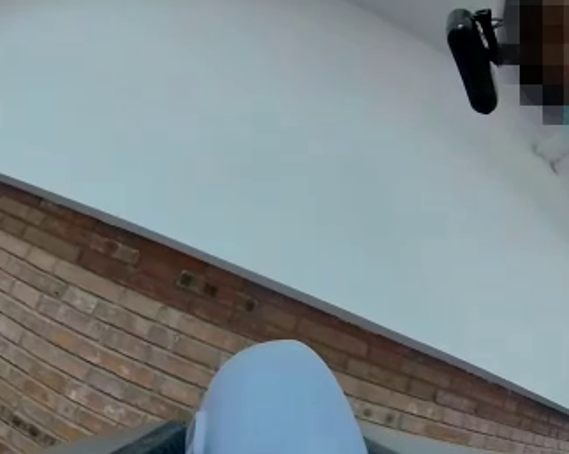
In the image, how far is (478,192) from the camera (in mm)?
1010

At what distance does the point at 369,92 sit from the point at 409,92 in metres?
0.248

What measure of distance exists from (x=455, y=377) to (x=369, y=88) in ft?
3.836

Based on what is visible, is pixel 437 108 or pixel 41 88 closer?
pixel 41 88

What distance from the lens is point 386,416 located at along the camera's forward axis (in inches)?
26.99

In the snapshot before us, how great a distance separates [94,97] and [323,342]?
3.610 feet

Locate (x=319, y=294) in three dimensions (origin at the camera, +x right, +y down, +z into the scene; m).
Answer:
(0.091, 0.168, 0.655)

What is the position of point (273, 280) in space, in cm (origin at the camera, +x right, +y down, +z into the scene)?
(-2.5, 13.1, 64.4)

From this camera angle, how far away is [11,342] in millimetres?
500

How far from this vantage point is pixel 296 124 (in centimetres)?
88.5

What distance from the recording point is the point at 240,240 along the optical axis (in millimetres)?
662

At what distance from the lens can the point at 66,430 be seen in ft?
1.450

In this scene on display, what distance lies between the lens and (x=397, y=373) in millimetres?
755

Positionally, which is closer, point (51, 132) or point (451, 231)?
point (51, 132)

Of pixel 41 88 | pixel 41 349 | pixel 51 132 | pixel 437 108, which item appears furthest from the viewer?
pixel 437 108

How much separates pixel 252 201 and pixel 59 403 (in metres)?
0.796

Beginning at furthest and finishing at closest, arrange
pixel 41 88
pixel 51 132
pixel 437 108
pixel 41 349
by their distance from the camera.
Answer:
pixel 437 108 > pixel 41 88 > pixel 51 132 > pixel 41 349

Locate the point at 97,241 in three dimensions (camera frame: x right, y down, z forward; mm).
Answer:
(-562, 22, 700)

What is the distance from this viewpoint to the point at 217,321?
2.266ft

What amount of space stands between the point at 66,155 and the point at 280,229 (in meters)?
0.672

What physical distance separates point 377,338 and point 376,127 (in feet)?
2.442

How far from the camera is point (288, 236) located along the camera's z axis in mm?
700

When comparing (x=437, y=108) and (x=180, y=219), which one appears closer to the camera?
(x=180, y=219)
